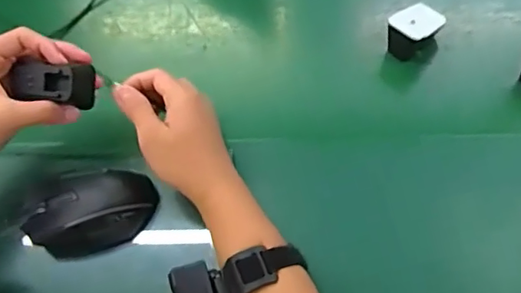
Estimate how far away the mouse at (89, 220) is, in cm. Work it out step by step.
Edges: (19, 227), (159, 203)
True size ≈ 13.2 cm
Apparent size = sqrt((159 - 19)^2 + (227 - 203)^2) = 142 px
Focal length ≈ 540 px
Depth = focal length * true size / apparent size = 540 * 13.2 / 142 = 50.2 cm
